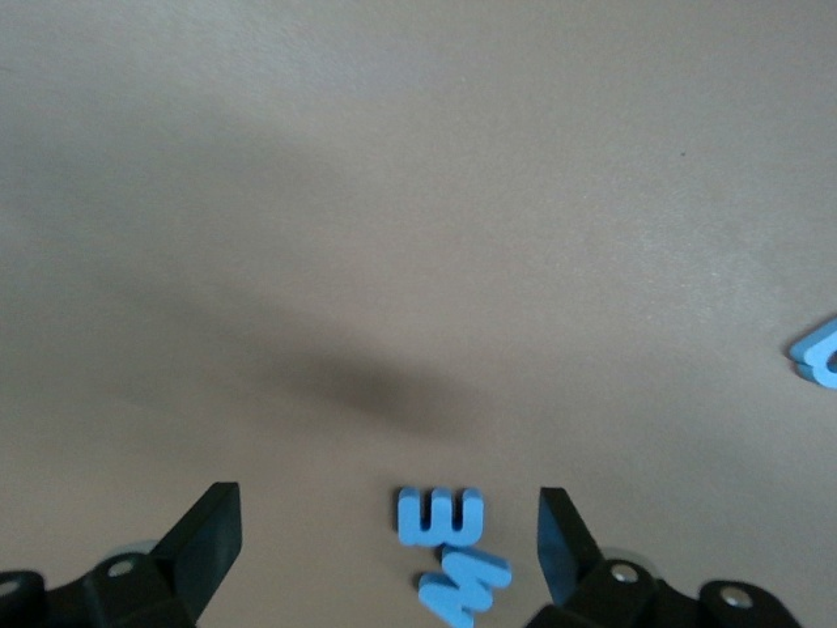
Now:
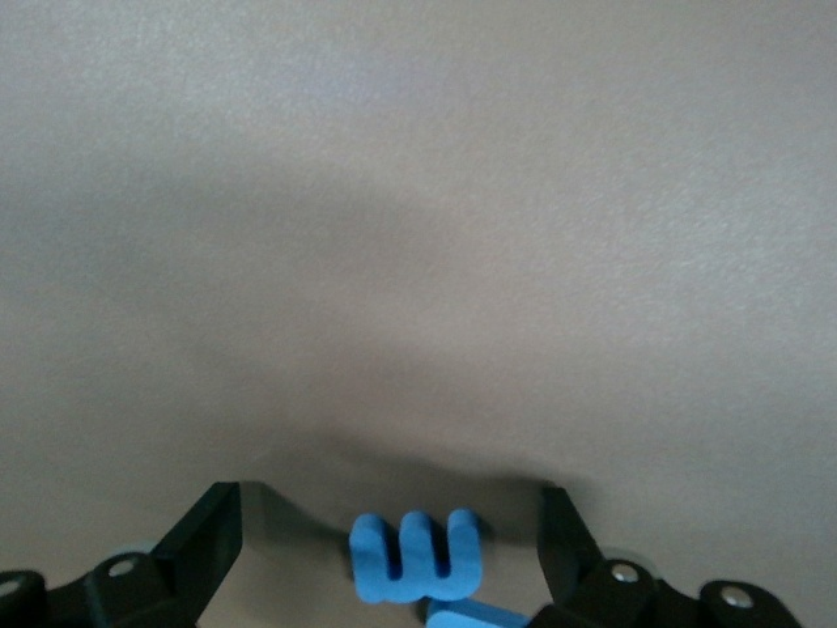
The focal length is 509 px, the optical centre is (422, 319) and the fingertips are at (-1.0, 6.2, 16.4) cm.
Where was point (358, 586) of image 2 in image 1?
[400, 534]
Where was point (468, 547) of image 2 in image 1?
[476, 512]
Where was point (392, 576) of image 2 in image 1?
[424, 528]
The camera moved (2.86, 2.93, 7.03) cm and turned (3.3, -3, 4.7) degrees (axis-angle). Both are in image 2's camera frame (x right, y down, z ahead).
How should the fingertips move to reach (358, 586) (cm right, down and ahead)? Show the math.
In image 1: (400, 534)
Lens distortion: small
Without the rotation = (400, 534) rotated by (-3.3, 3, -4.7) degrees = (446, 569)
Disparity in x = 446 - 358 = 88 px
Pixels from centre = 446 - 422 = 24 px
Depth = (focal length * move right - pixels from centre * move ahead) / disparity = (509 * 2.86 - 24 * 7.03) / 88 = (1455.74 - 168.72) / 88 = 1287.02 / 88 = 14.6 cm
Right of the camera = (x - centre x) * depth / focal length = (358 - 422) * 14.6 / 509 = -1.8 cm
Down from the camera = (y - centre y) * depth / focal length = (586 - 319) * 14.6 / 509 = 7.7 cm
From the fingertips = (right, down, depth) - fingertips = (-1.8, 7.7, 14.6) - (-1.0, 6.2, 16.4) = (-0.8, 1.5, -1.8) cm
Is that point where the fingertips would close? maybe
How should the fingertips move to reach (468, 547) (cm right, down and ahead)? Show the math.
In image 1: (476, 512)
Lens distortion: small
Without the rotation = (476, 512) rotated by (-3.3, 3, -4.7) degrees = (522, 542)
Disparity in x = 522 - 468 = 54 px
Pixels from centre = 522 - 422 = 100 px
Depth = (focal length * move right - pixels from centre * move ahead) / disparity = (509 * 2.86 - 100 * 7.03) / 54 = (1455.74 - 703) / 54 = 752.74 / 54 = 13.9 cm
Right of the camera = (x - centre x) * depth / focal length = (468 - 422) * 13.9 / 509 = 1.3 cm
Down from the camera = (y - centre y) * depth / focal length = (547 - 319) * 13.9 / 509 = 6.2 cm
From the fingertips = (right, down, depth) - fingertips = (1.3, 6.2, 13.9) - (-1.0, 6.2, 16.4) = (2.3, 0.0, -2.5) cm
Is that point where the fingertips would close? maybe
